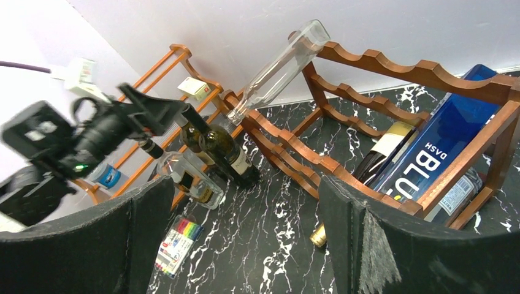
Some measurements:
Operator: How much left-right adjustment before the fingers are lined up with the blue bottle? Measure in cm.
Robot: Right 30.7 cm.
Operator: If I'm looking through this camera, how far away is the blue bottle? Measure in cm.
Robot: 38.4 cm.
